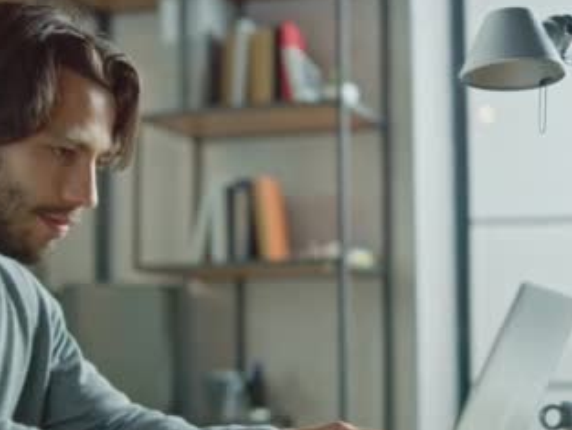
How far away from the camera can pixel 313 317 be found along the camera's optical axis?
363cm

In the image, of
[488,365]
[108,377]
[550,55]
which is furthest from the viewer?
[108,377]

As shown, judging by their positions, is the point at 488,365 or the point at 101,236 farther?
the point at 101,236

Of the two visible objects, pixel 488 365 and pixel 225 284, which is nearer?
pixel 488 365

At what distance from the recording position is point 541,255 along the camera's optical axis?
12.2 ft

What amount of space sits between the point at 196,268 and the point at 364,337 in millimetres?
458

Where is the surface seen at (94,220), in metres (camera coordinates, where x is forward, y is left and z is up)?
(3.75, 0.51, -0.01)

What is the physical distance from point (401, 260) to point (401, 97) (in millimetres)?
408

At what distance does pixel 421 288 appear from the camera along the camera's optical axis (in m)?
3.52

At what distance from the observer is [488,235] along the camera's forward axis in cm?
377

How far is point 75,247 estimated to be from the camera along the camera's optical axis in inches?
149

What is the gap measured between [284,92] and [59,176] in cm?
193

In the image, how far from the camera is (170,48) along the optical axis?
11.7 ft

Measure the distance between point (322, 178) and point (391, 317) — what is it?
1.31 ft

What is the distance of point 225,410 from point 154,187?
0.67 meters

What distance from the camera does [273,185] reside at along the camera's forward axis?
11.6ft

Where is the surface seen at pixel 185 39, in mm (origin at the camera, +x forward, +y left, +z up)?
(3509, 247, 431)

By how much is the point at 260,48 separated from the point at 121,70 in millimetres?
1825

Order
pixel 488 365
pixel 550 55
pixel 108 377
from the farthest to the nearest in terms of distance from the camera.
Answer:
pixel 108 377
pixel 550 55
pixel 488 365

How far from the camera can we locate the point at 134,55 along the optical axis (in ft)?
12.7

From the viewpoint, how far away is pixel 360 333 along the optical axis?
357 centimetres

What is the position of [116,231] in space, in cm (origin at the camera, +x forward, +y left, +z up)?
(379, 45, -4)

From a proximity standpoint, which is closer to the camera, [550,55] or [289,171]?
[550,55]
